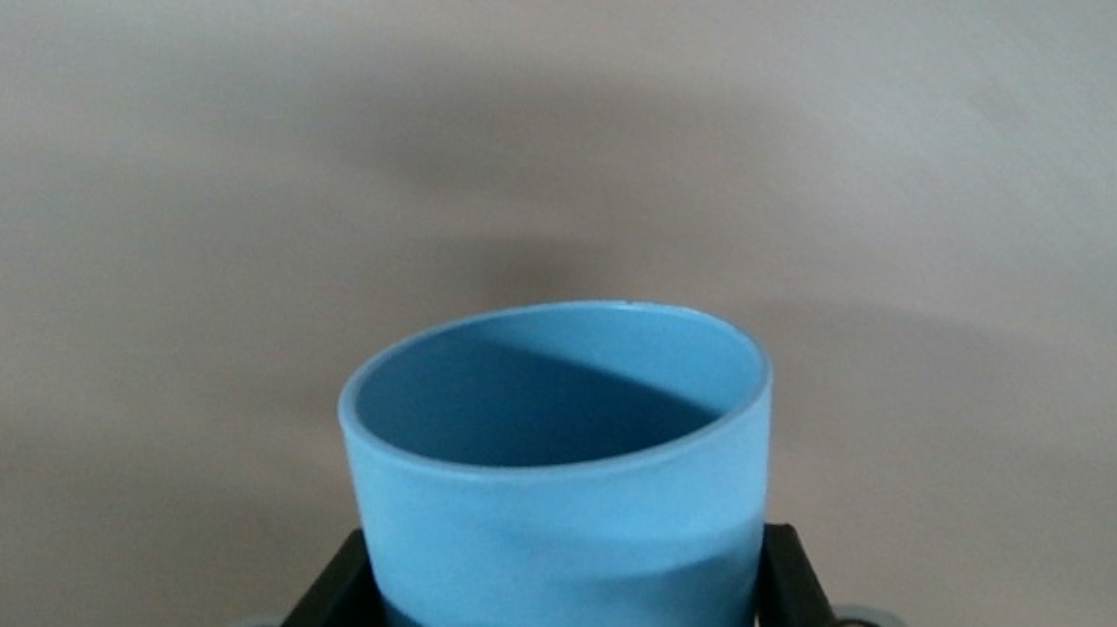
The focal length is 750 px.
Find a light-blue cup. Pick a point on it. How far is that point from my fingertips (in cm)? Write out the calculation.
Where the fingertips would meet: pixel (574, 550), depth ≈ 16.4 cm
Light-blue cup: pixel (570, 585), depth ≈ 11.3 cm
Ahead = object depth - fingertip depth = 11.3 - 16.4 = -5.1 cm
Right of the fingertips ≈ 0.3 cm
Down from the fingertips ≈ -1.3 cm
Total distance = sqrt(ahead^2 + right^2 + down^2) = sqrt((-5.1)^2 + 0.3^2 + (-1.3)^2) = 5.3 cm
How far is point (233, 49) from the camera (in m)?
0.258
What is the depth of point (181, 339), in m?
0.285
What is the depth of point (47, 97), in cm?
27.1
